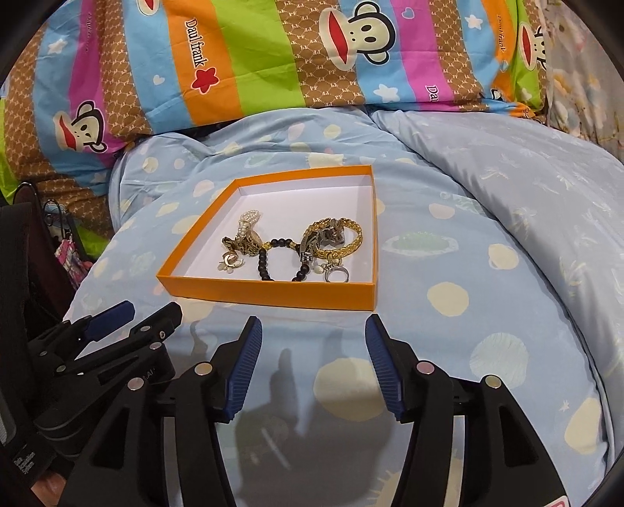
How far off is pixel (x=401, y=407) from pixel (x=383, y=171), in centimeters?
32.3 centimeters or so.
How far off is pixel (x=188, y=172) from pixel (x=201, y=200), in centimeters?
21.9 centimeters or so.
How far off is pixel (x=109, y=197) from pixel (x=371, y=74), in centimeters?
79.4 centimeters or so.
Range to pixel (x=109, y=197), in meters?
Depth: 0.503 meters.
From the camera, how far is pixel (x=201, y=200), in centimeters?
Approximately 38.5 centimeters.
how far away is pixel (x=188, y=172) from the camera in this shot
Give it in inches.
20.6 inches.
